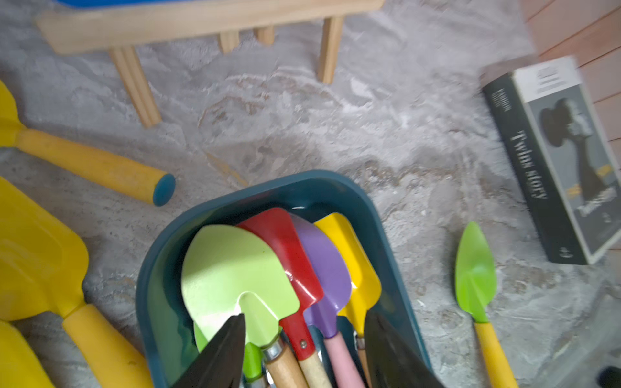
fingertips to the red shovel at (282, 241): 3.4 inches
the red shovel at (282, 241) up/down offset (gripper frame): down: 0.9 inches
